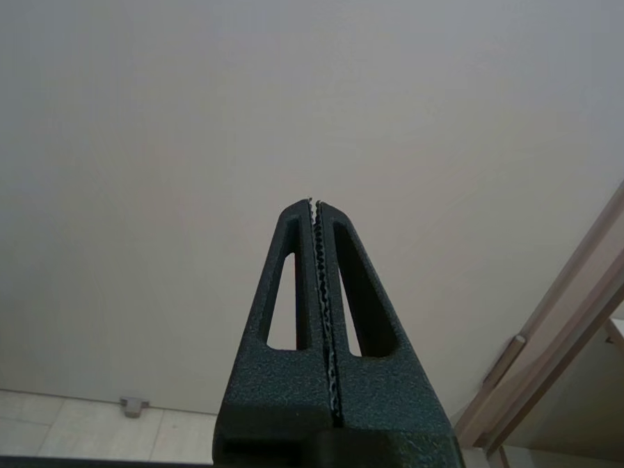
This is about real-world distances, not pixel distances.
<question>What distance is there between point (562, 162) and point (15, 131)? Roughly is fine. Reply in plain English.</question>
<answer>Around 25 inches, point to point.</answer>
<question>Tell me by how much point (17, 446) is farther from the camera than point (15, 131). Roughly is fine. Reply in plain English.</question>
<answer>Close to 9 inches.</answer>
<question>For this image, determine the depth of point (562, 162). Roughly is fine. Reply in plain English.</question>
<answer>Maybe 21 inches.</answer>
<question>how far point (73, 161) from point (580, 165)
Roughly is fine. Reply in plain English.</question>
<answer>It comes to 23 inches.</answer>
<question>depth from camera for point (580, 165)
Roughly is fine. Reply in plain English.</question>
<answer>About 21 inches from the camera.</answer>
